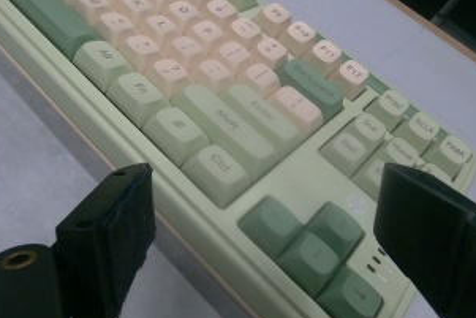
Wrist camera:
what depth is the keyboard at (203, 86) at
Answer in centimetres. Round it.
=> 16 cm
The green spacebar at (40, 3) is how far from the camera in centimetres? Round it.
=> 15 cm
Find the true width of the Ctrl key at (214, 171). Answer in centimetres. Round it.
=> 2 cm
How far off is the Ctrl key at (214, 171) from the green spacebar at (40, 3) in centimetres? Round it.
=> 11 cm
